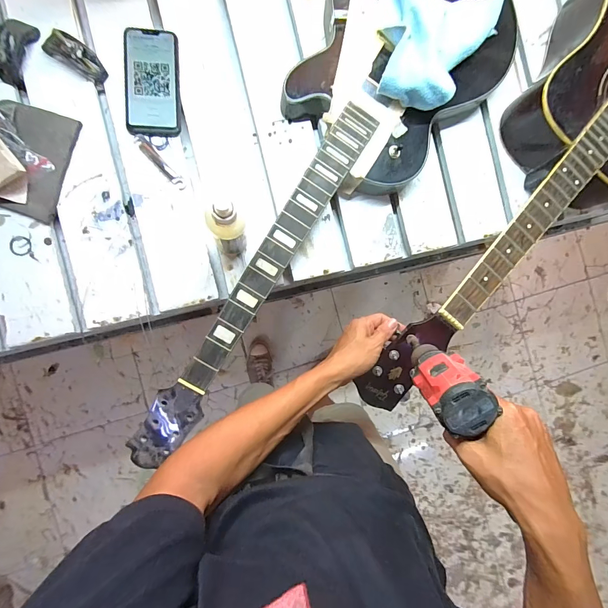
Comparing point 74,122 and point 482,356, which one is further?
point 482,356

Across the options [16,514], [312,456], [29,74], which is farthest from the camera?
[16,514]

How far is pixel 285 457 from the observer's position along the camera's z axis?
42.9 centimetres

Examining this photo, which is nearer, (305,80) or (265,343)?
(305,80)

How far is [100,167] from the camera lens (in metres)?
0.487

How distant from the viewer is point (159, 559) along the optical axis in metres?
0.233

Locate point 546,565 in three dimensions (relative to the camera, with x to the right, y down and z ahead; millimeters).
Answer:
(201, 216, 271)

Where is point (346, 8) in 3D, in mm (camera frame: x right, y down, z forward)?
(63, -434, 488)

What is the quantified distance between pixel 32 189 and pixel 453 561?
5.977 feet

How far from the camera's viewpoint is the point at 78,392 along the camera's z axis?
118.4 centimetres

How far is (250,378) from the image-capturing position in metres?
1.246

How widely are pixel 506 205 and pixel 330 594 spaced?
0.626 metres

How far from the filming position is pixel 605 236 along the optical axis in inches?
58.70

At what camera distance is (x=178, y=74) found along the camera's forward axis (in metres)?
0.502

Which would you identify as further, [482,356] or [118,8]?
[482,356]

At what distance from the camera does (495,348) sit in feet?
4.694

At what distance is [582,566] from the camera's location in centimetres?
26.8

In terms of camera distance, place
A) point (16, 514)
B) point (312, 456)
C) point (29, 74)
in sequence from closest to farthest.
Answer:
point (312, 456), point (29, 74), point (16, 514)

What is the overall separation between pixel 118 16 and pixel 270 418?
61.3 centimetres

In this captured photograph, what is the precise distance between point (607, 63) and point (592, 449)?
5.378 feet

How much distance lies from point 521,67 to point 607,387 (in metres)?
1.554

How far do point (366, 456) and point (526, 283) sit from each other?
135.5 cm

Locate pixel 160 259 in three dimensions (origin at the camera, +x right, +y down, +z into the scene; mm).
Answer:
(-215, -67, 497)
